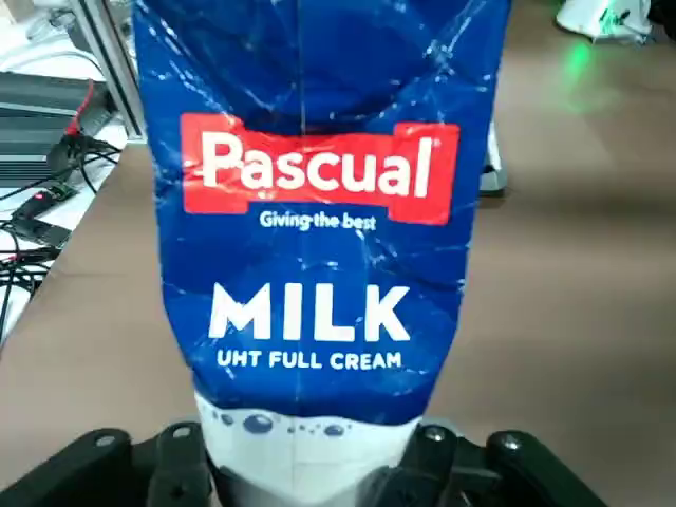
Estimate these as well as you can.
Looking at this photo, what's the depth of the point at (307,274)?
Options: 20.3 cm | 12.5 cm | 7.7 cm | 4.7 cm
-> 7.7 cm
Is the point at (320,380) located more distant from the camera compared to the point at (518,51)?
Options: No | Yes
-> No
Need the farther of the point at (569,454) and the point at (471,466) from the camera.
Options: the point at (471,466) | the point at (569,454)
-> the point at (569,454)
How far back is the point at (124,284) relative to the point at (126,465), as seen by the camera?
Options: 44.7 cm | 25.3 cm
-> 44.7 cm
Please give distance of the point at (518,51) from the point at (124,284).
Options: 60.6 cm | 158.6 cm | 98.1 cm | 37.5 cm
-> 98.1 cm
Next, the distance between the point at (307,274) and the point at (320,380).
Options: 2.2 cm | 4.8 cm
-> 2.2 cm
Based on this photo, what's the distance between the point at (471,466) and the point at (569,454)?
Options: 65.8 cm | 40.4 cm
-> 40.4 cm
